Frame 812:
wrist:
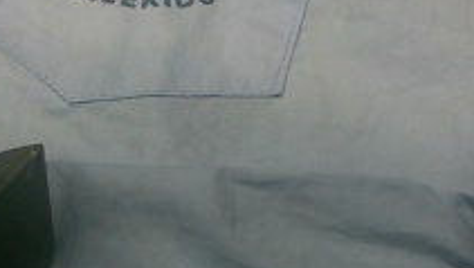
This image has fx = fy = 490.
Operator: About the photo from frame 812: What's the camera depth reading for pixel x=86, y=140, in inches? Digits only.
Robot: 4
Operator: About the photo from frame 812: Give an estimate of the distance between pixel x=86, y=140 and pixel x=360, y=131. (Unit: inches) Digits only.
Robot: 2
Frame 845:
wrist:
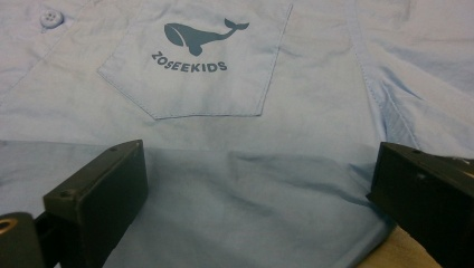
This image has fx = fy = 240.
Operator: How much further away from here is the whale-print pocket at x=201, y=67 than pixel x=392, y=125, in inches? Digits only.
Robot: 1
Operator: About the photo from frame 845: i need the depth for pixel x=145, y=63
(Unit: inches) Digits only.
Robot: 5
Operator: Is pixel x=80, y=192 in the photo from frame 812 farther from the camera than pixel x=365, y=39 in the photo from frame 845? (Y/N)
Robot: N
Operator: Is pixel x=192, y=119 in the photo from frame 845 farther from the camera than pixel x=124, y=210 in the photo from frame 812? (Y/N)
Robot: Y
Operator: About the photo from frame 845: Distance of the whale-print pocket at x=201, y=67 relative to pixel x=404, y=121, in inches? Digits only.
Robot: 4
